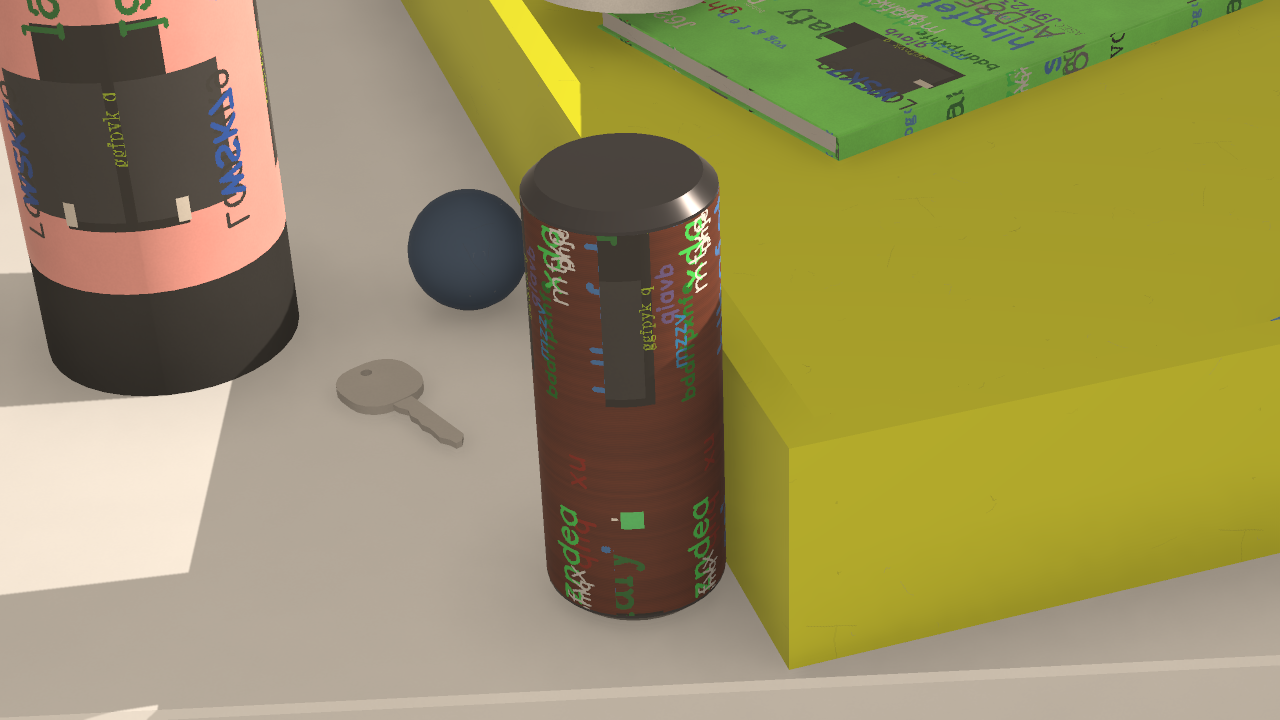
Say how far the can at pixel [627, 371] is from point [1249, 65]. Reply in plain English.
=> distance from the can at pixel [627, 371] to point [1249, 65] is roughly 448 mm
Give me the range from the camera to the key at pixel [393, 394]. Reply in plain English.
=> From the lens, the key at pixel [393, 394] is about 738 mm away.
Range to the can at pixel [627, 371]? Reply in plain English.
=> The can at pixel [627, 371] sits 587 mm from the camera.
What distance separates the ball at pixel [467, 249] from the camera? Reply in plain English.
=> The z-distance from the camera to the ball at pixel [467, 249] is 761 mm.
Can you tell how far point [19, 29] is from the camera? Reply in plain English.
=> Point [19, 29] appears at a camera distance of 683 mm.
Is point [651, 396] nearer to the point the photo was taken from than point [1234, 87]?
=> yes
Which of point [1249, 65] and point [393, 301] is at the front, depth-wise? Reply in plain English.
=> Of point [1249, 65] and point [393, 301], the shallower in depth is point [393, 301].
